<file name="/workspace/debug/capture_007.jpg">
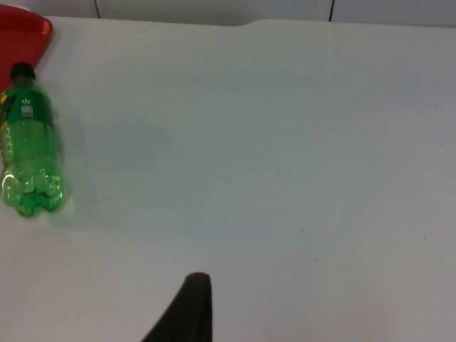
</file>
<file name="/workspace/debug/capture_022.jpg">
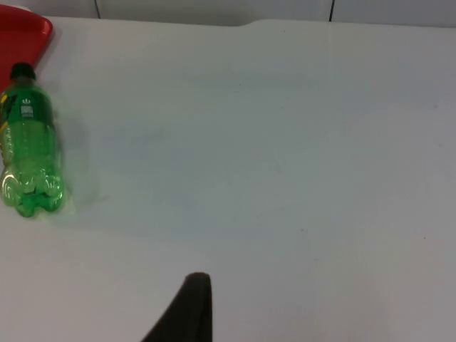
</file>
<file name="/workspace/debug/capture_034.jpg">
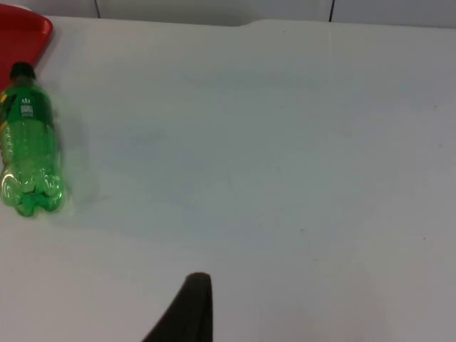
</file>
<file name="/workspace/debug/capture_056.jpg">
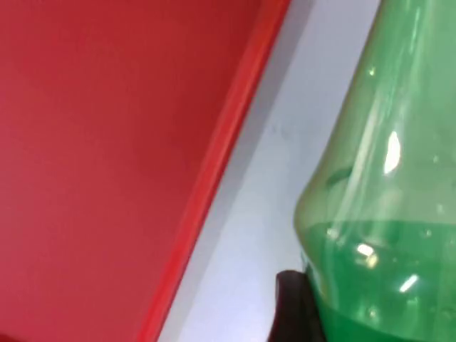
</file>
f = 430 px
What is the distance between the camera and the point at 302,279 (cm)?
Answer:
10.9
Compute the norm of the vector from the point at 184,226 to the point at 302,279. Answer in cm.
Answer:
11.6
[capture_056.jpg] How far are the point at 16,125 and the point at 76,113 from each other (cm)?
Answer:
3.1
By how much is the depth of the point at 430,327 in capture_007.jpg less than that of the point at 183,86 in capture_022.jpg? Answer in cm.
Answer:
22.6
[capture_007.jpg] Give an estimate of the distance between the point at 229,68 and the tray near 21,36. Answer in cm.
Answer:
34.0
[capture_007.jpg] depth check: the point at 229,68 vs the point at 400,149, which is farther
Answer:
point at 229,68
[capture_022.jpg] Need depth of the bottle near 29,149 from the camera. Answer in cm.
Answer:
47.0
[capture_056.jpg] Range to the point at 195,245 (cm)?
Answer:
22.0
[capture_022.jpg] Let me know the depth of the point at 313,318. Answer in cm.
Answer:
40.2
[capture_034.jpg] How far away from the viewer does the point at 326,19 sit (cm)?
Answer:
72.8
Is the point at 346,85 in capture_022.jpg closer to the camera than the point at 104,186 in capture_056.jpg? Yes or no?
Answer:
no
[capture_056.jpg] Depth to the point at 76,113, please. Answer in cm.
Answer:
21.5
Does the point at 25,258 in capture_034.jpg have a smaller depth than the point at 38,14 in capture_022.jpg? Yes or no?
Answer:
yes
